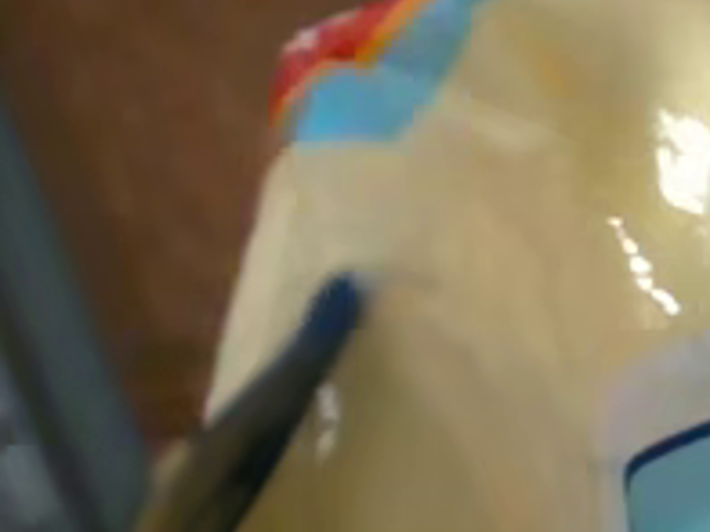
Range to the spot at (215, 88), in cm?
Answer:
About 34.4 cm from the camera.
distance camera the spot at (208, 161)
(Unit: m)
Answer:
The depth is 0.357 m.
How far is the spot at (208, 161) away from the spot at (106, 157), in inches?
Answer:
Approximately 1.9 in.
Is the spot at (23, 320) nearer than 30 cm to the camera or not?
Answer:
no
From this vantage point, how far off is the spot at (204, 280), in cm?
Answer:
That's 38.0 cm.
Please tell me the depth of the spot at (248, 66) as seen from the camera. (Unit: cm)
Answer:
The depth is 33.2 cm.
